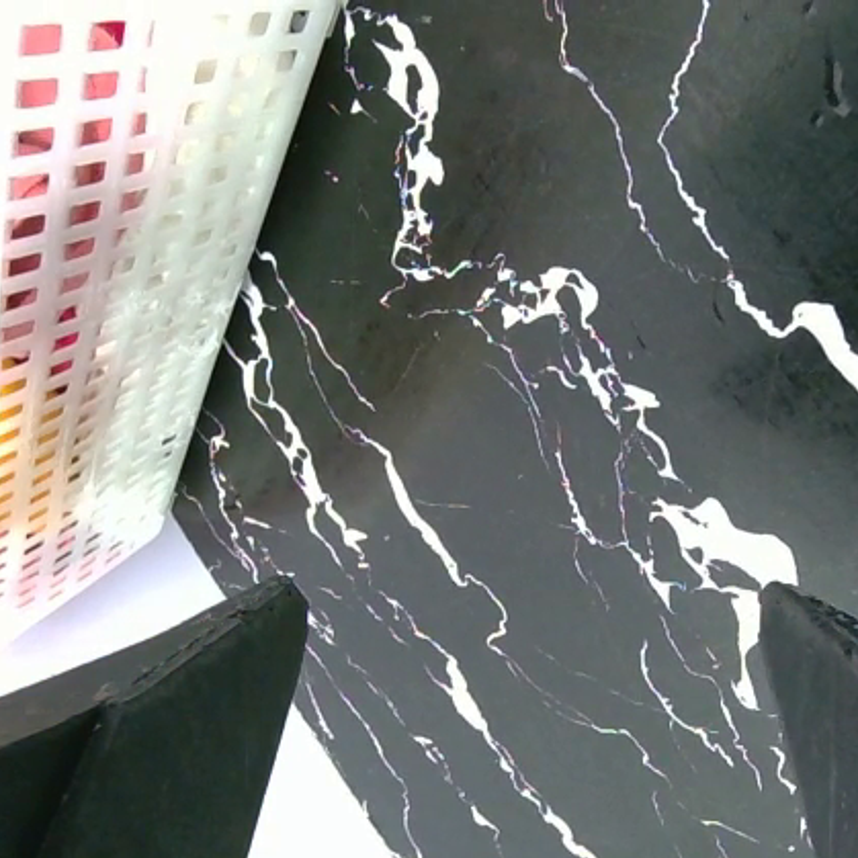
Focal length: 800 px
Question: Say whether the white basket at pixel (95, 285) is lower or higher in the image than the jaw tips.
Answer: higher

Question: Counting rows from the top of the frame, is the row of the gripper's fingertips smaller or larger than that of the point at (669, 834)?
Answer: smaller

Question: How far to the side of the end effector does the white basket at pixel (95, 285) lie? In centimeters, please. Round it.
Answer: 11 left

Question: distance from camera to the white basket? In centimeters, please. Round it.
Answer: 20

